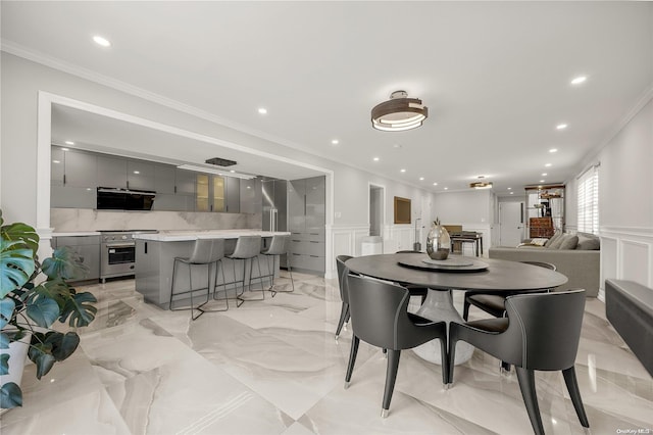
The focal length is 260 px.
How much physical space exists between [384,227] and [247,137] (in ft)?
15.1

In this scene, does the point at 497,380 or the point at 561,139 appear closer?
the point at 497,380

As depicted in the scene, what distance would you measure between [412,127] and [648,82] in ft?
6.98

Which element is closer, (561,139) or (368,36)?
(368,36)

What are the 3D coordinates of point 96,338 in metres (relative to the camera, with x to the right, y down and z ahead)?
(-2.18, 1.15, 2.51)

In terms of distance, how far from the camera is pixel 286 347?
2352 mm

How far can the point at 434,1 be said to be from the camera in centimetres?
157

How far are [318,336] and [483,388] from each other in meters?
1.39

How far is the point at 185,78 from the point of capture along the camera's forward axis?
2445 mm

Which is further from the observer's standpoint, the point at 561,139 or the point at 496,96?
the point at 561,139

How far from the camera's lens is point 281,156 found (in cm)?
431

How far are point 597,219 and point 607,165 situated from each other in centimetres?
132

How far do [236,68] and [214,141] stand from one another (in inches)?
50.9

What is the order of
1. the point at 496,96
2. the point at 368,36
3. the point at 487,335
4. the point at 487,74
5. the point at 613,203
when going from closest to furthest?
1. the point at 487,335
2. the point at 368,36
3. the point at 487,74
4. the point at 496,96
5. the point at 613,203

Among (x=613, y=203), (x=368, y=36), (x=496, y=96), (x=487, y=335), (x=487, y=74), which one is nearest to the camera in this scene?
(x=487, y=335)

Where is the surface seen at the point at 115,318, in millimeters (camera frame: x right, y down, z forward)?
(-2425, 1157, 3047)

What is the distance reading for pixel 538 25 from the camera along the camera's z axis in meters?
1.74

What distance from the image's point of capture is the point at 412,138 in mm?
4172

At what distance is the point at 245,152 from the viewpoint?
3.80m

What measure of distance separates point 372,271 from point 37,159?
277 cm

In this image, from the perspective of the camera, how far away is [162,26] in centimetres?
180

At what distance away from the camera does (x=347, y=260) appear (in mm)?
2551

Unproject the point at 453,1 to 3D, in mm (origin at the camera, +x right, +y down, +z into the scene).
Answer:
(750, -1274, 1562)
